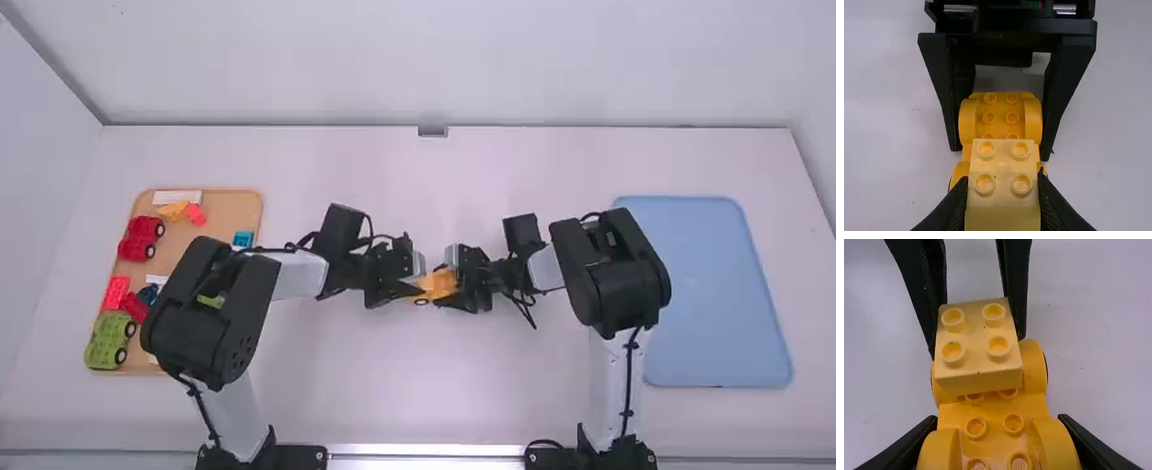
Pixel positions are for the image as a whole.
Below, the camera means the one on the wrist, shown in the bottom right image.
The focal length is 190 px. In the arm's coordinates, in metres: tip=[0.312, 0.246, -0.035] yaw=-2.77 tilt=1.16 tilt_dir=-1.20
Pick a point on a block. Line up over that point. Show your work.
Block: pixel (976, 342)
Spot straight below the gripper: (1000, 425)
Gap right in the picture ≈ -0.008 m
Gap up in the picture ≈ 0.018 m
Picture right, in the arm's axes = (cos(yaw), sin(yaw)) = (cos(-2.77), sin(-2.77)) = (-0.932, -0.363)
Picture up, in the arm's axes = (-sin(yaw), cos(yaw)) = (0.363, -0.932)
Move = gap right * picture right + gap up * picture up = -0.008 * (-0.932, -0.363) + 0.018 * (0.363, -0.932) = (0.014, -0.014) m
Target = tip + move = (0.312, 0.246) + (0.014, -0.014) = (0.326, 0.232) m
Length of the move = sqrt(0.014^2 + (-0.014)^2) = 0.01980 m
Lined up before the move (within 0.02 m)? 0.01980 < 0.02, so yes
